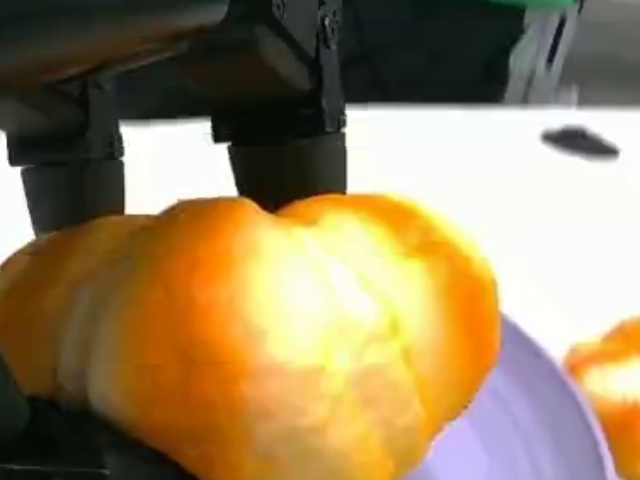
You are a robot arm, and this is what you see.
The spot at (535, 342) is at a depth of 252 mm.
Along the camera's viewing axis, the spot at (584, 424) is 218 mm out.
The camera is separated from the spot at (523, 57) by 908 mm.
